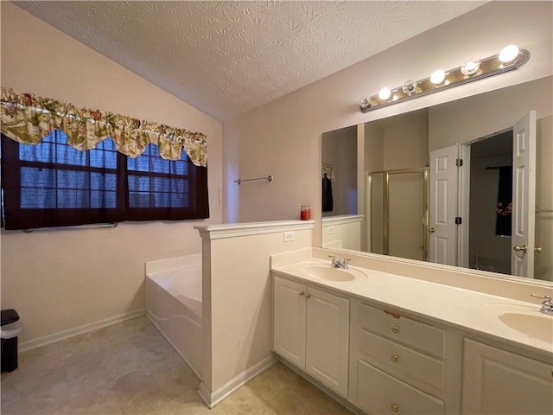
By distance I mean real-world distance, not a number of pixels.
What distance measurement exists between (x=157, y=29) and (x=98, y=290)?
242 centimetres

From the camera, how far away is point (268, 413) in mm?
1357

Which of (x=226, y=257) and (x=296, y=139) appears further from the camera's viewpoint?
(x=296, y=139)

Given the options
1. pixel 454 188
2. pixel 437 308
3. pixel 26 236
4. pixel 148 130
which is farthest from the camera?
pixel 148 130

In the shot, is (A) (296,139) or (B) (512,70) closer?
(B) (512,70)

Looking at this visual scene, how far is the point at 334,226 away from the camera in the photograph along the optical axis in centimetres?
197

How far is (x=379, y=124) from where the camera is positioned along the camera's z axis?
5.52ft

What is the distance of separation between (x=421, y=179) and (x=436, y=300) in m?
0.78

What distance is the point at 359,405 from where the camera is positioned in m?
1.25

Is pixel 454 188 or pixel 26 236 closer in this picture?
pixel 454 188

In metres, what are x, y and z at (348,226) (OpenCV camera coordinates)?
(0.61, 0.16, 1.90)

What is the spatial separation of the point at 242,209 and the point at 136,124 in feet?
4.79

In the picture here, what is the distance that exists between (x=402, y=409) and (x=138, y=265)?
258 centimetres

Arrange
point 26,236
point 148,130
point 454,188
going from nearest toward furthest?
point 454,188 < point 26,236 < point 148,130

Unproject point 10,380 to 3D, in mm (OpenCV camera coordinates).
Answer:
(-1859, 1212, 1578)

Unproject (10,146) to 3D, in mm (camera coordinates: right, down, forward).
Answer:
(-2081, -477, 1767)

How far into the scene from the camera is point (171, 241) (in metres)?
2.74

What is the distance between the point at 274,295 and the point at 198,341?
2.06 ft

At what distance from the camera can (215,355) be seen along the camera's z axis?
145 cm

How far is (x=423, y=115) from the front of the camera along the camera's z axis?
1.50 metres

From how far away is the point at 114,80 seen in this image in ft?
7.55

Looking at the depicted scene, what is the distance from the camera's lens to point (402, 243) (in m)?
1.61

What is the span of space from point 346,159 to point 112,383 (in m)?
2.39
